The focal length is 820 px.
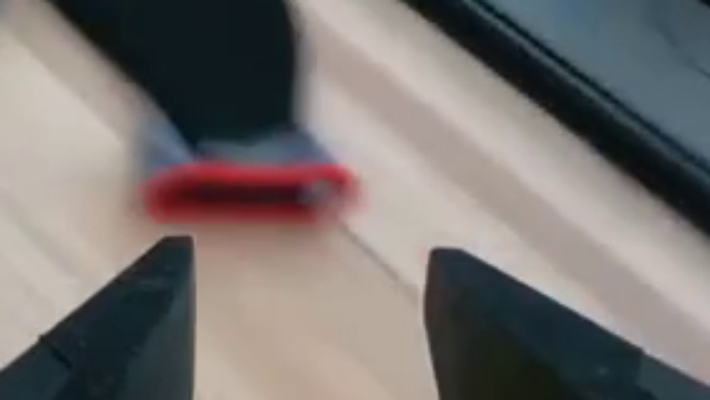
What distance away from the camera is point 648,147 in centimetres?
38.6

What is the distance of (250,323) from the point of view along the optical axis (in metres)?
0.268

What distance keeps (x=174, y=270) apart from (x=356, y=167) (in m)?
0.240

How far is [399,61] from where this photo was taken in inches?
15.13

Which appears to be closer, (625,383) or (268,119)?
(625,383)

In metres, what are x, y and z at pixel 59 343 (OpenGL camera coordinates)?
(-0.027, -0.013, -0.072)

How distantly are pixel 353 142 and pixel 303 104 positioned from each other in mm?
28

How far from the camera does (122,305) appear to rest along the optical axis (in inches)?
3.21

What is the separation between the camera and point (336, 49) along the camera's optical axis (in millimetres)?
372

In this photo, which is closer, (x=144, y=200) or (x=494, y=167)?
(x=144, y=200)

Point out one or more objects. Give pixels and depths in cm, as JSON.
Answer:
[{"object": "glove", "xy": [197, 21], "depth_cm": 32.7}]

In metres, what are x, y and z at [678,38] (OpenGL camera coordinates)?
(0.786, 0.402, -2.117)

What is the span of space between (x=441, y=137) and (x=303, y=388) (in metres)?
0.143

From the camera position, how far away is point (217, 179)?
286 mm

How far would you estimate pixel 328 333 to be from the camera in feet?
0.911

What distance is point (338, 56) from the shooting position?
370 millimetres

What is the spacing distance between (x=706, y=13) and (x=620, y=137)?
2078 mm
